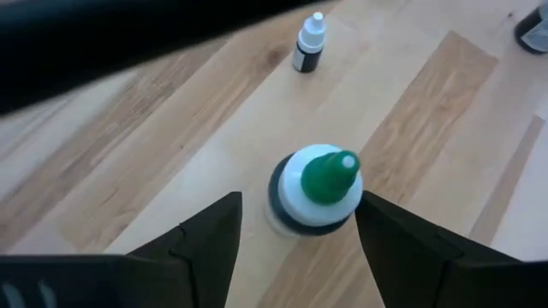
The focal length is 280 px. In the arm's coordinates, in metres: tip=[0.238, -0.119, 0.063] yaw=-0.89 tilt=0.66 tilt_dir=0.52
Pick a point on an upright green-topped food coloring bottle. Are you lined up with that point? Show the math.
Upright green-topped food coloring bottle: pixel (318, 190)
Going straight down, the gripper lands at: (301, 205)
Gap right in the image ≈ 0.000 m
Gap up in the image ≈ 0.002 m
Image right, in the arm's axes = (cos(yaw), sin(yaw)) = (cos(-0.89), sin(-0.89)) = (0.629, -0.777)
Image up, in the arm's axes = (-sin(yaw), cos(yaw)) = (0.777, 0.629)
Move = gap right * image right + gap up * image up = 0.000 * (0.629, -0.777) + 0.002 * (0.777, 0.629) = (0.002, 0.001) m
Target = tip + move = (0.238, -0.119) + (0.002, 0.001) = (0.240, -0.118) m
Distance to move = sqrt(0.002^2 + 0.001^2) = 0.002 m
Lined up (within 0.02 m)? 0.002 < 0.02, so yes
